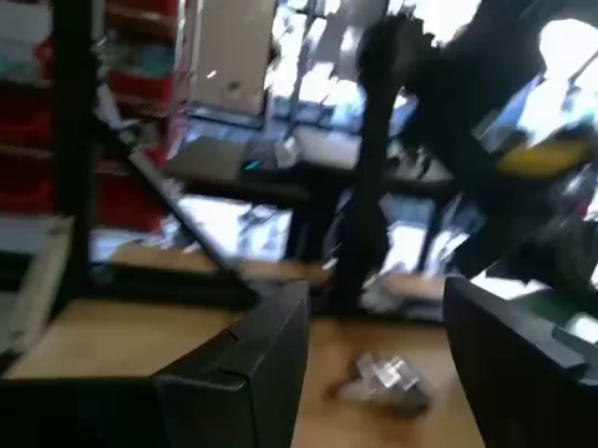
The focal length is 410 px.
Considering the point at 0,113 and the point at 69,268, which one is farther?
the point at 0,113

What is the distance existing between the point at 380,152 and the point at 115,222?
192.9 cm

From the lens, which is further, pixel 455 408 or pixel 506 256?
pixel 455 408

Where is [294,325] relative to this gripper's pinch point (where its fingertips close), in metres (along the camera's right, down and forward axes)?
(-0.023, 0.003, -0.023)

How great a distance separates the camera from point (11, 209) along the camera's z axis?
213.0 centimetres

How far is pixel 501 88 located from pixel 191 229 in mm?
391

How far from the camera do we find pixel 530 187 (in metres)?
0.27

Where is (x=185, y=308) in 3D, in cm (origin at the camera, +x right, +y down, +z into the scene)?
(-14.9, 11.2, 55.4)

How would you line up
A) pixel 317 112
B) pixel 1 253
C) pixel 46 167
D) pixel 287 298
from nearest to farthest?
pixel 287 298 < pixel 1 253 < pixel 46 167 < pixel 317 112

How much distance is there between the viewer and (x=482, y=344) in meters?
0.08

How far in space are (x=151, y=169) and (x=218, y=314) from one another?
205 millimetres

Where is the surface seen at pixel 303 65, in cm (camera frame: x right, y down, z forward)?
(4.0, -116.1, 294.7)

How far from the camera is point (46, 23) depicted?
6.834ft

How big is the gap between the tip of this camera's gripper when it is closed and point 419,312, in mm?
539

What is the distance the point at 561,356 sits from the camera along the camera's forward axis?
0.193 ft

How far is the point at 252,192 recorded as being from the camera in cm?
98.9

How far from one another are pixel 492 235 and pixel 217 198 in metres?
0.80

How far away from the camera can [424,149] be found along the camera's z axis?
0.31 meters

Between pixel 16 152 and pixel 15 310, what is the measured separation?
6.272 feet

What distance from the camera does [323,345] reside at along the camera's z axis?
1.705 feet

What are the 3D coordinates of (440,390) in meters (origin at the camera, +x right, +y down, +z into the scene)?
(0.171, 0.201, 0.469)

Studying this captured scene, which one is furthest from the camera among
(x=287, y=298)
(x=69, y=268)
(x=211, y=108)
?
(x=211, y=108)

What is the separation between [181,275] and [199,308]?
0.07 metres

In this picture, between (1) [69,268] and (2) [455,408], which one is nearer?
(2) [455,408]

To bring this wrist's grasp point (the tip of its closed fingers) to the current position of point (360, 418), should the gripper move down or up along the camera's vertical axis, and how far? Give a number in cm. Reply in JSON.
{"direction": "down", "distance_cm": 18.2}

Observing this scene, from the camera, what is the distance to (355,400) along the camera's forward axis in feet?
1.42

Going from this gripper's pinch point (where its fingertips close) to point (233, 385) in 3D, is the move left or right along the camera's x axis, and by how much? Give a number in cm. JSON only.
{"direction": "left", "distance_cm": 3.1}
